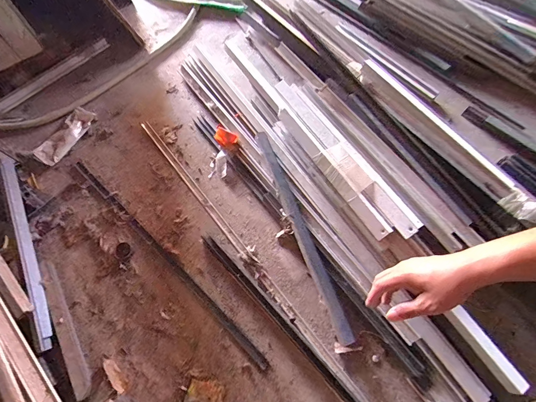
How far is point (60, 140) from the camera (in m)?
0.818
